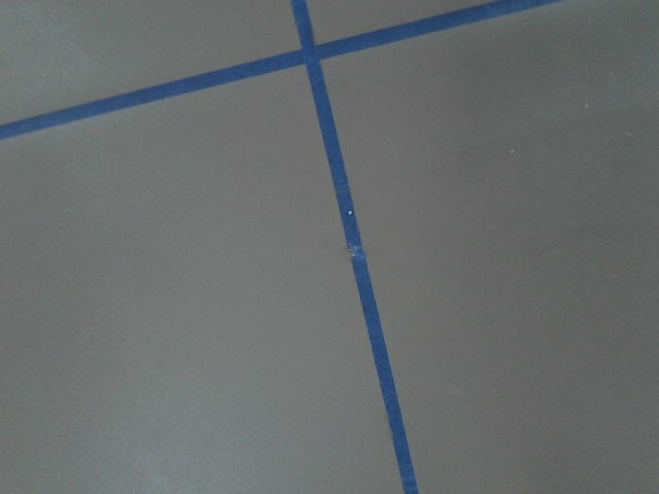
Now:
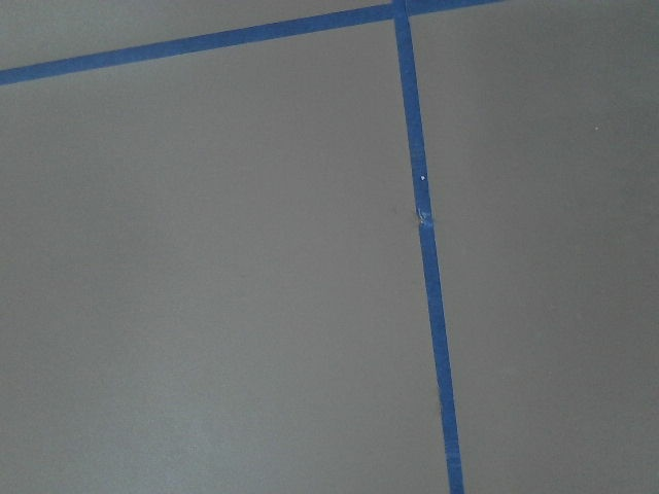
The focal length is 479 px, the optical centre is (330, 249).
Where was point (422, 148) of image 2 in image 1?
[346, 185]
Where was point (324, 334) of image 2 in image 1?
[271, 373]
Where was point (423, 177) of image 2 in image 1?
[350, 212]
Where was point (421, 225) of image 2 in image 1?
[353, 258]
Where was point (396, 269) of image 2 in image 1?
[334, 303]
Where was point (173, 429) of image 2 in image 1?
[134, 480]
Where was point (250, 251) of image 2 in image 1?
[191, 299]
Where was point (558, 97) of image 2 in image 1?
[471, 124]
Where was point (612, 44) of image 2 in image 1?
[516, 69]
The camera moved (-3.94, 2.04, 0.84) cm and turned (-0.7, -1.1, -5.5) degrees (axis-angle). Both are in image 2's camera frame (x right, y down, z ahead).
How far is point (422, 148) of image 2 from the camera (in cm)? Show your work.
Same point in image 1: (346, 185)
Lens distortion: small
Corrected for the turn = (346, 185) rotated by (0.7, 1.1, 5.5) degrees = (362, 181)
Parallax in x = 362 - 422 = -60 px
Pixels from centre = 362 - 330 = 32 px
Depth = (focal length * move right - pixels from centre * move ahead) / parallax = (479 * (-3.94) - 32 * 0.84) / (-60) = (-1887.26 - 26.88) / (-60) = -1914.14 / (-60) = 31.9 cm
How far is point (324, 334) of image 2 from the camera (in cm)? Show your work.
Same point in image 1: (271, 373)
Lens distortion: small
Corrected for the turn = (271, 373) rotated by (0.7, 1.1, 5.5) degrees = (269, 361)
Parallax in x = 269 - 324 = -55 px
Pixels from centre = 269 - 330 = -61 px
Depth = (focal length * move right - pixels from centre * move ahead) / parallax = (479 * (-3.94) - (-61) * 0.84) / (-55) = (-1887.26 - (-51.24)) / (-55) = -1836.02 / (-55) = 33.4 cm
